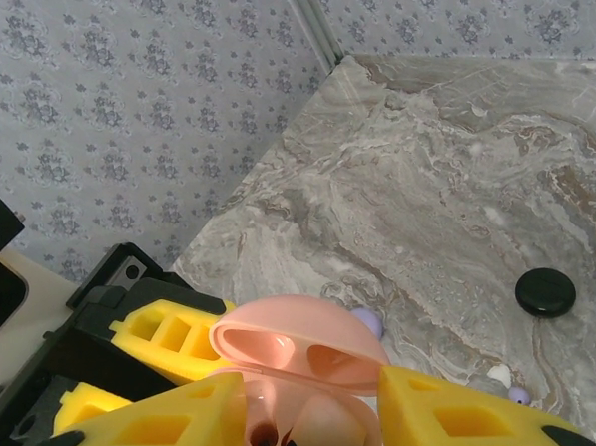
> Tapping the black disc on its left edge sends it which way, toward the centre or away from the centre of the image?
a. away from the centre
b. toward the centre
a.
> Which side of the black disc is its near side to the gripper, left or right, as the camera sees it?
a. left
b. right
a.
